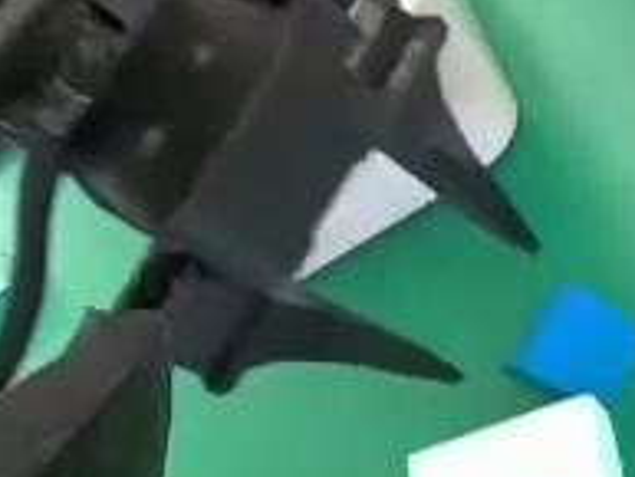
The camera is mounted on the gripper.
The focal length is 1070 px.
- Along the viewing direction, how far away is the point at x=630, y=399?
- It's about 12.3 inches away.
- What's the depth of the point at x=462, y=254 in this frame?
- Depth: 15.1 inches.
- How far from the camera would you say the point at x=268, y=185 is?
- I'd estimate 8.5 inches.
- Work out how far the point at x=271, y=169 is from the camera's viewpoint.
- Close to 8.5 inches.
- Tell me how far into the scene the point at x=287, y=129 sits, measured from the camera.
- It's roughly 8.4 inches from the lens.
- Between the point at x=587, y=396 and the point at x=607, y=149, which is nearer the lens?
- The point at x=587, y=396, I think.
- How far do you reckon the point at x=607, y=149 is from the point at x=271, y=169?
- Somewhere around 7.5 inches.
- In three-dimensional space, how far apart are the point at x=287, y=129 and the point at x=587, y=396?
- Around 5.6 inches, point to point.
